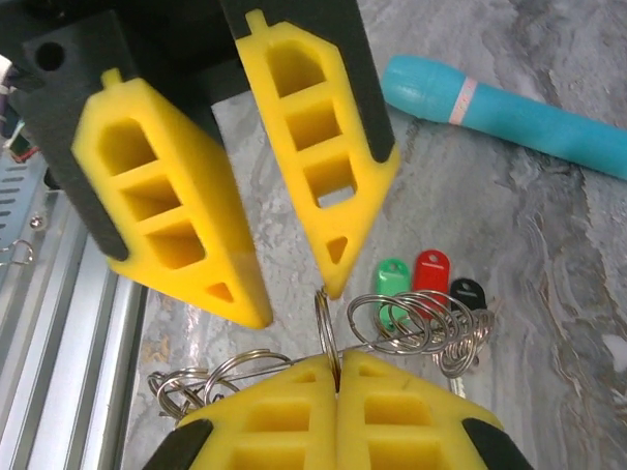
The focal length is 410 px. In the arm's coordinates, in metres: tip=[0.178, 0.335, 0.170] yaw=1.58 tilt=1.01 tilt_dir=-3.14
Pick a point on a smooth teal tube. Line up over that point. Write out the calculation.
Smooth teal tube: at (424, 87)
Spot straight below the gripper: (334, 435)
Gap right in the image ≈ 0.072 m
Gap up in the image ≈ 0.231 m
Image right, in the arm's axes = (cos(yaw), sin(yaw)) = (cos(1.58), sin(1.58)) = (-0.009, 1.000)
Image up, in the arm's axes = (-sin(yaw), cos(yaw)) = (-1.000, -0.009)
Move = gap right · image right + gap up · image up = 0.072 · (-0.009, 1.000) + 0.231 · (-1.000, -0.009) = (-0.232, 0.070) m
Target = tip + move = (0.178, 0.335) + (-0.232, 0.070) = (-0.054, 0.405) m
Length of the move = √((-0.232)² + 0.070²) = 0.242 m
Lined up already (within 0.02 m)? 0.242 ≥ 0.02, so no
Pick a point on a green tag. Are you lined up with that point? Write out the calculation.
Green tag: at (394, 278)
Spot straight below the gripper: (334, 435)
Gap right in the image ≈ 0.039 m
Gap up in the image ≈ 0.086 m
Image right, in the arm's axes = (cos(yaw), sin(yaw)) = (cos(1.58), sin(1.58)) = (-0.009, 1.000)
Image up, in the arm's axes = (-sin(yaw), cos(yaw)) = (-1.000, -0.009)
Move = gap right · image right + gap up · image up = 0.039 · (-0.009, 1.000) + 0.086 · (-1.000, -0.009) = (-0.086, 0.038) m
Target = tip + move = (0.178, 0.335) + (-0.086, 0.038) = (0.092, 0.373) m
Length of the move = √((-0.086)² + 0.038²) = 0.094 m
Lined up (within 0.02 m)? 0.094 ≥ 0.02, so no
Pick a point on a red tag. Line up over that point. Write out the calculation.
Red tag: at (433, 263)
Spot straight below the gripper: (334, 435)
Gap right in the image ≈ 0.065 m
Gap up in the image ≈ 0.096 m
Image right, in the arm's axes = (cos(yaw), sin(yaw)) = (cos(1.58), sin(1.58)) = (-0.009, 1.000)
Image up, in the arm's axes = (-sin(yaw), cos(yaw)) = (-1.000, -0.009)
Move = gap right · image right + gap up · image up = 0.065 · (-0.009, 1.000) + 0.096 · (-1.000, -0.009) = (-0.097, 0.064) m
Target = tip + move = (0.178, 0.335) + (-0.097, 0.064) = (0.081, 0.399) m
Length of the move = √((-0.097)² + 0.064²) = 0.116 m
Lined up already (within 0.02 m)? 0.116 ≥ 0.02, so no
